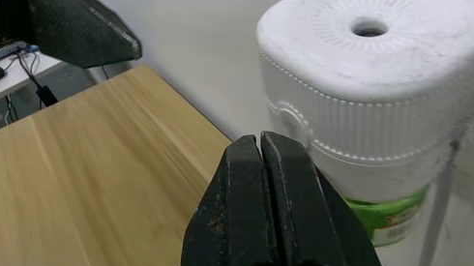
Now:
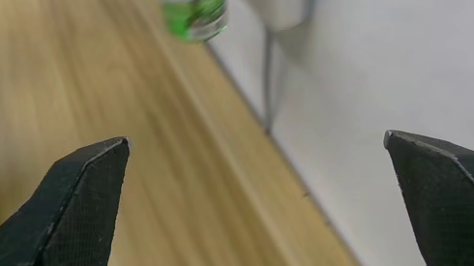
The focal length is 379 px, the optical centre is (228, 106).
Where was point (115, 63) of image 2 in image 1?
[160, 224]
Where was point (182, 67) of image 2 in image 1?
hidden
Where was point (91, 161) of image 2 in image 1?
on the gripper
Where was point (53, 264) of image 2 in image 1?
on the gripper
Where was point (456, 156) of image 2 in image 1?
on the gripper
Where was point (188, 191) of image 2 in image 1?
out of view
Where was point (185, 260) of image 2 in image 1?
out of view
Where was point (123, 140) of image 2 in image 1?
on the gripper
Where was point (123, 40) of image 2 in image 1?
[163, 189]
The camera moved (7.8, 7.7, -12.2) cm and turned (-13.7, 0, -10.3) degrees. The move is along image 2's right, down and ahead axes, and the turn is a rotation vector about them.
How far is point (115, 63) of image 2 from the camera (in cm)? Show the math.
In image 1: (160, 224)
Lens distortion: small
Corrected for the turn = (160, 224) rotated by (13.7, 0, 10.3) degrees = (151, 117)
Disparity in y = 117 − 63 = 54 px
Pixels from centre = 117 − 106 = 11 px
Depth = (focal length × move down − pixels from centre × move ahead) / disparity = (379 × 7.7 − 11 × (-12.2)) / 54 = (2918.3 − (-134.2)) / 54 = 3052.5 / 54 = 56.5 cm
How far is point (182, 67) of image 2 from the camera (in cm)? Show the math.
In image 1: hidden, so can't triangulate
Estimated depth ≈ 54.7 cm
